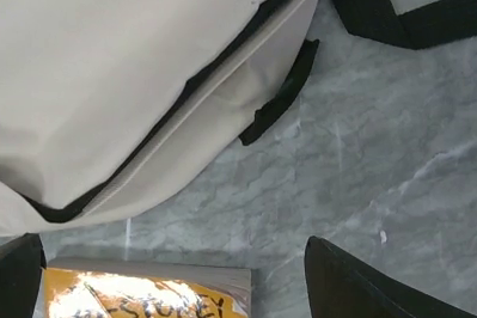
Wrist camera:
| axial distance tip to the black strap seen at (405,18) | 15.4 cm. |
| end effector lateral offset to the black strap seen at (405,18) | Right 12.3 cm. |
